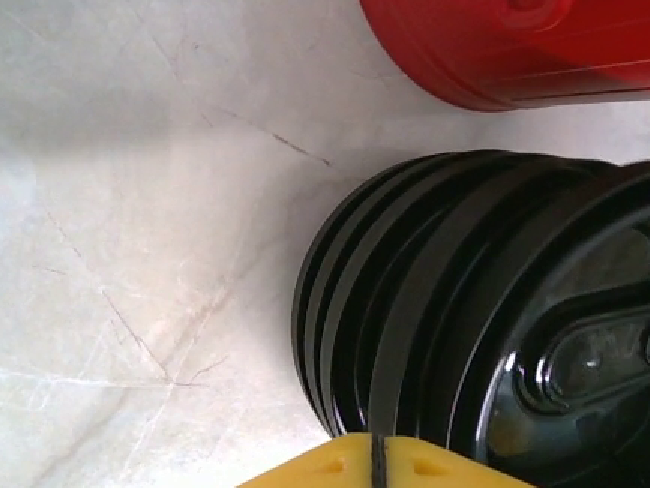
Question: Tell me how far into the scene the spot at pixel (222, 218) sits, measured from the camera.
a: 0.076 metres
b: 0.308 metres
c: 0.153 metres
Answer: c

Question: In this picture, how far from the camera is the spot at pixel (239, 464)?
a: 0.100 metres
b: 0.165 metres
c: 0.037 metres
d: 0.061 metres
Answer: b

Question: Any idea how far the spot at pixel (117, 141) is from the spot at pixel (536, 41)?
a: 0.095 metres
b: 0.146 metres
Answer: a

